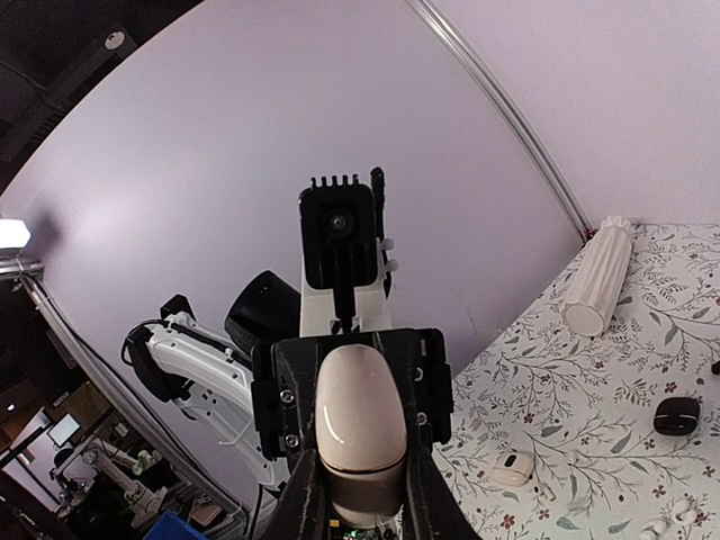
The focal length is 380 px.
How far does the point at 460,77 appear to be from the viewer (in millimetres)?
744

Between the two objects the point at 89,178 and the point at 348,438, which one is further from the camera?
the point at 89,178

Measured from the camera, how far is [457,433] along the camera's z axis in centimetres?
56.5

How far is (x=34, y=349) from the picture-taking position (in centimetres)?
66.2

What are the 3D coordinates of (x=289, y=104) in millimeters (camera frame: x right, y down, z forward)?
(-139, -317, 688)

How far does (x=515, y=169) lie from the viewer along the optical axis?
0.781 meters

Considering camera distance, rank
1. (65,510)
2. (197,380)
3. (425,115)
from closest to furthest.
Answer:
1. (197,380)
2. (425,115)
3. (65,510)

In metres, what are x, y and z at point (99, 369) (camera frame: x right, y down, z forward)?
(-0.538, 0.208, 0.643)

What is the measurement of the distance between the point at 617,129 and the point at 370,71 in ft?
1.605

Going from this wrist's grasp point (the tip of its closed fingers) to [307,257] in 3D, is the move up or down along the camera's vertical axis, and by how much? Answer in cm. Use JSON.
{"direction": "up", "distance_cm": 5.8}

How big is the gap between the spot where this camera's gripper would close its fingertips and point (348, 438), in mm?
22

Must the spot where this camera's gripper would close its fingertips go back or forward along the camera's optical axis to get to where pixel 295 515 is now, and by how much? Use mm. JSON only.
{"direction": "back", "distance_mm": 30}

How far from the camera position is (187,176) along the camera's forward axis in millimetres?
665

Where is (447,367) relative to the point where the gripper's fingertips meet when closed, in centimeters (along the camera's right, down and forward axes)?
(4.3, -0.1, 10.0)

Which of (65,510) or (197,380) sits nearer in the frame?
(197,380)

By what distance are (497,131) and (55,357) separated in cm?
115.5

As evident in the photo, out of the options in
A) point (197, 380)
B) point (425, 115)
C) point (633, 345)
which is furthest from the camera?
point (425, 115)

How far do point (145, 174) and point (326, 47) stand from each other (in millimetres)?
439

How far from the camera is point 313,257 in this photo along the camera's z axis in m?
0.181

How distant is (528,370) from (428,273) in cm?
28.1

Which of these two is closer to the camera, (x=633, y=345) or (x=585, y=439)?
(x=585, y=439)

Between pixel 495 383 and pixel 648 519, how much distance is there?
373 millimetres

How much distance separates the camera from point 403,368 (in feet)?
0.474

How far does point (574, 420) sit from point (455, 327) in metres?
0.377

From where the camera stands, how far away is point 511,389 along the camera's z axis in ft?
1.850

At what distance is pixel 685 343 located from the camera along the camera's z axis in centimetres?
36.2

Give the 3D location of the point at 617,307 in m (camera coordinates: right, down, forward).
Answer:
(0.411, 0.063, 0.523)
